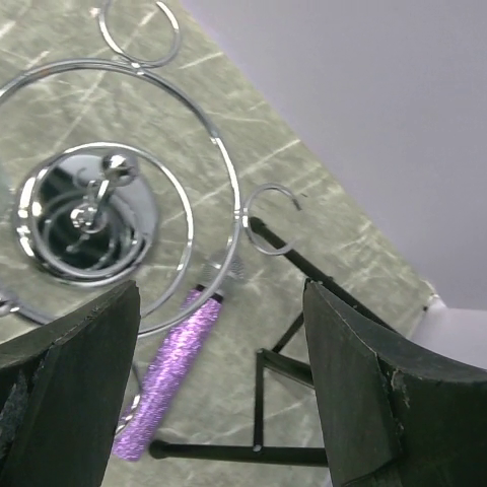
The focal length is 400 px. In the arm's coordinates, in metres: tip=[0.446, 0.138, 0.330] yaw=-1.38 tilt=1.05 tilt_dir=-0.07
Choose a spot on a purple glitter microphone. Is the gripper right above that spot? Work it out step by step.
Purple glitter microphone: pixel (171, 364)
Spot straight below the gripper: (116, 288)
Error right in the image ~ 0.056 m
Error up in the image ~ -0.079 m
Image right, in the arm's axes = (cos(yaw), sin(yaw)) = (cos(-1.38), sin(-1.38)) = (0.190, -0.982)
Image up, in the arm's axes = (-sin(yaw), cos(yaw)) = (0.982, 0.190)
Move = error right * image right + error up * image up = 0.056 * (0.190, -0.982) + (-0.079) * (0.982, 0.190) = (-0.067, -0.070) m
New position = tip + move = (0.446, 0.138) + (-0.067, -0.070) = (0.379, 0.068) m
Length of the move = sqrt((-0.067)**2 + (-0.070)**2) = 0.097 m
Lined up (within 0.02 m)? 0.097 >= 0.02, so no
